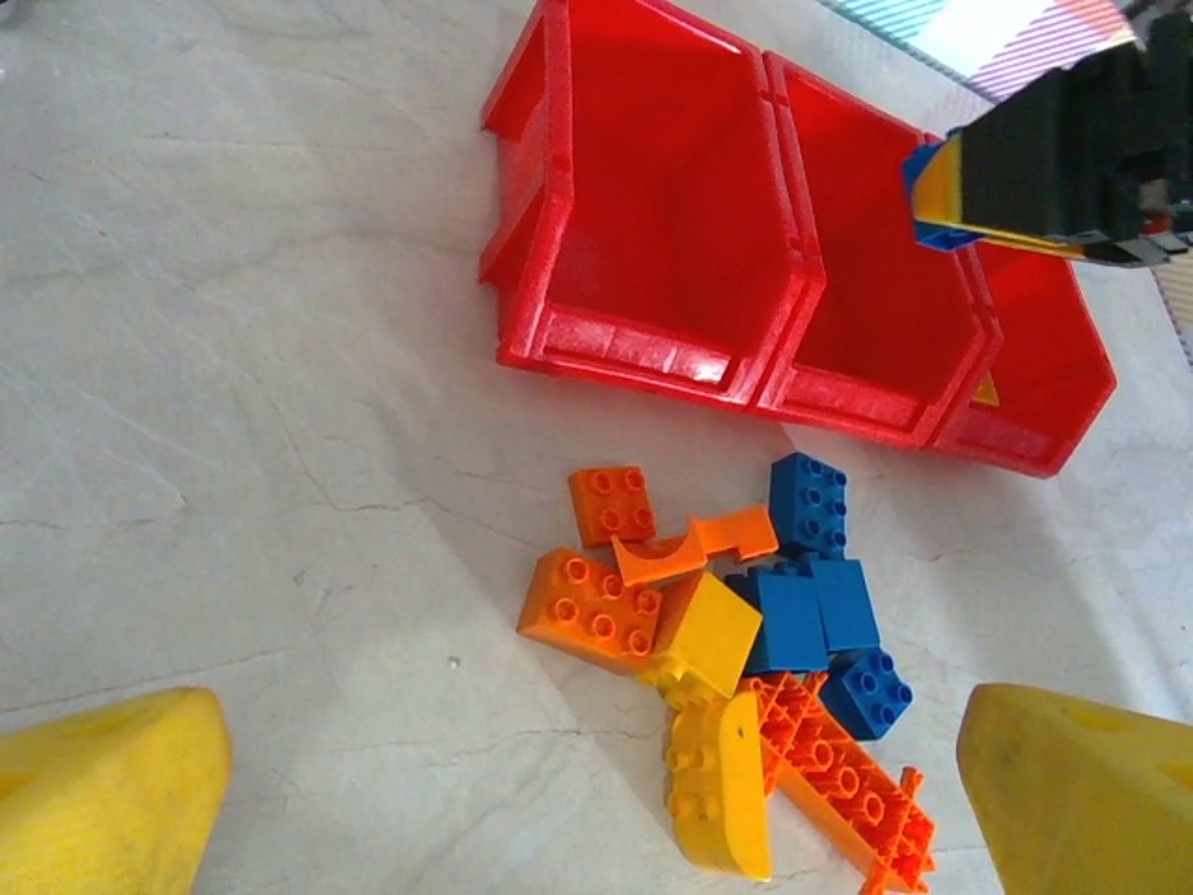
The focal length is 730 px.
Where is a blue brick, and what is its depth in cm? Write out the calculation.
Pixel: (806, 485)
Opposite edges: (770, 505), (845, 505)
Apparent size = 845 − 770 = 75 px
True size ≈ 3.7 cm
Distance = focal length × true size / apparent size = 730 × 3.7 / 75 = 36.0 cm
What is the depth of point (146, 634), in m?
0.218
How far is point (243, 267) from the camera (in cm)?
27.5
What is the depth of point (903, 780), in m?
0.314
